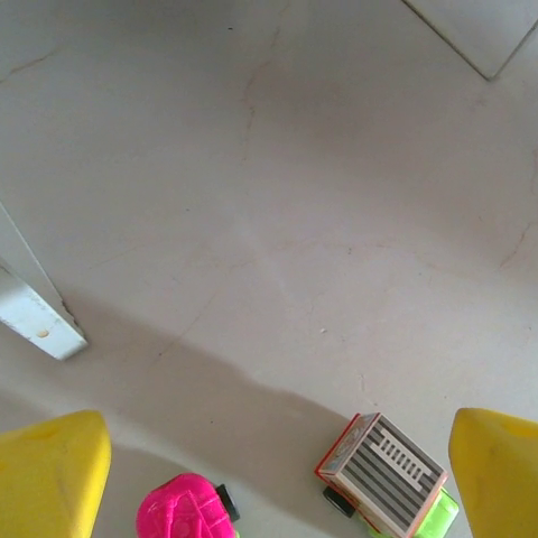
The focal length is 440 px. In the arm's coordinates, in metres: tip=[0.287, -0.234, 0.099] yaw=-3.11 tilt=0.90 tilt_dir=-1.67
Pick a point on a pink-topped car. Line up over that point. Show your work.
Pink-topped car: pixel (185, 509)
Spot straight below the gripper: (242, 452)
Offset right in the image ≈ -0.020 m
Offset up in the image ≈ -0.017 m
Image right, in the arm's axes = (cos(yaw), sin(yaw)) = (cos(-3.11), sin(-3.11)) = (-1.000, -0.032)
Image up, in the arm's axes = (-sin(yaw), cos(yaw)) = (0.032, -1.000)
Move = offset right × image right + offset up × image up = -0.020 × (-1.000, -0.032) + (-0.017) × (0.032, -1.000) = (0.019, 0.018) m
Target = tip + move = (0.287, -0.234) + (0.019, 0.018) = (0.306, -0.216) m
Distance to move = √(0.019² + 0.018²) = 0.026 m
Lined up to begin with (within 0.02 m)? 0.026 ≥ 0.02, so no
